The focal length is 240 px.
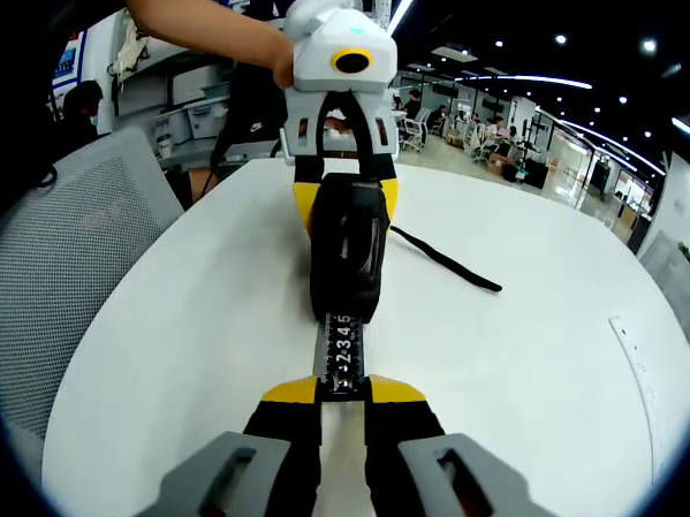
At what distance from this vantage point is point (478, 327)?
16.5 cm

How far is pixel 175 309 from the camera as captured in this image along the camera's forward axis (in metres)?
0.158

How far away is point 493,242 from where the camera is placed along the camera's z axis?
10.65 inches

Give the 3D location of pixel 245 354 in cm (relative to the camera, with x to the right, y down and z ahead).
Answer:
(-6.3, 6.1, 13.8)

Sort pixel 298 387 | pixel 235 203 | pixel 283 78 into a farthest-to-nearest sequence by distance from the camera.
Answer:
pixel 235 203 → pixel 283 78 → pixel 298 387

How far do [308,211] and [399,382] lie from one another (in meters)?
0.131

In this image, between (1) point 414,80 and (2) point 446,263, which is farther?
(1) point 414,80

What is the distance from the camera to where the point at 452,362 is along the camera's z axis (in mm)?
142

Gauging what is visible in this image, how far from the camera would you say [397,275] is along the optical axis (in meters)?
0.209

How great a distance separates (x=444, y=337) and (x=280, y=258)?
0.154 m

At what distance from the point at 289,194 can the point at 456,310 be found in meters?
0.268

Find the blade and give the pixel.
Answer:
[342, 354]

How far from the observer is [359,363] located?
0.124 m

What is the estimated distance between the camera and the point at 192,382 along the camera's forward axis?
0.378 ft

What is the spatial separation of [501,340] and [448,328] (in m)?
0.048

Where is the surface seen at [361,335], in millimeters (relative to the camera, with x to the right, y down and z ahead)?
(10, 47, 142)

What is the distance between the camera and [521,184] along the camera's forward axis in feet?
11.214

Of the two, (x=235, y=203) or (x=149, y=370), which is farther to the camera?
(x=235, y=203)
